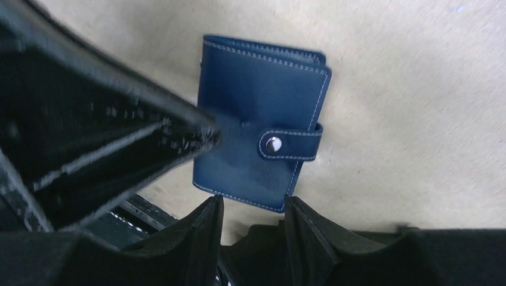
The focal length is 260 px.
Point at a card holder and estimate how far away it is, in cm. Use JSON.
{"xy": [266, 80], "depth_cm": 15.2}
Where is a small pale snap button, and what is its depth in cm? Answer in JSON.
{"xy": [272, 145], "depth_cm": 15.8}
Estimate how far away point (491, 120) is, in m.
0.156
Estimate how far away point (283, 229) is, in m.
0.203
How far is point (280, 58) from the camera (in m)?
0.146
